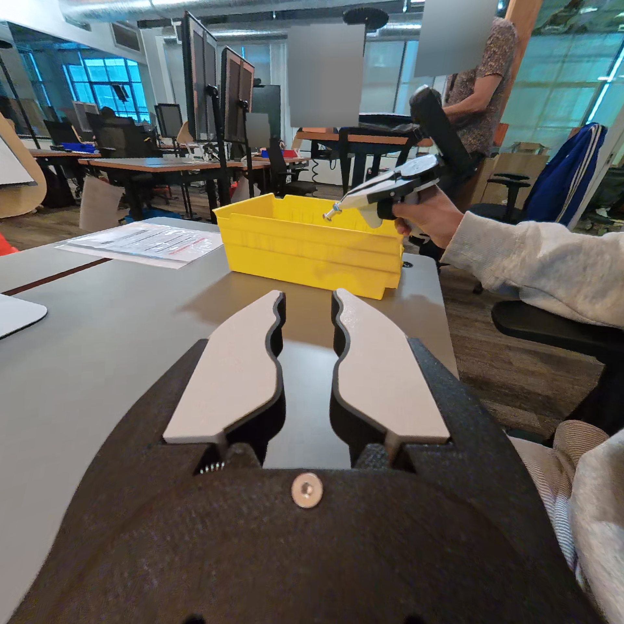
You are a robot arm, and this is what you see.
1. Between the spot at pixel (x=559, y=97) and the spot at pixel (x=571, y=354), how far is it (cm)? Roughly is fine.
That's roughly 543 centimeters.
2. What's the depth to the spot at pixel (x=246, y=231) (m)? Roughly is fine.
Depth: 0.40 meters.
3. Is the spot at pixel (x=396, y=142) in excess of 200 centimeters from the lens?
No
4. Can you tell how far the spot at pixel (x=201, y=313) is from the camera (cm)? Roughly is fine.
That's 35 centimeters.
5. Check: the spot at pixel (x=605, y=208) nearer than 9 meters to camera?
Yes
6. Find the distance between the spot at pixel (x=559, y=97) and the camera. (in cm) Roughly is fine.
Somewhere near 435 centimeters.
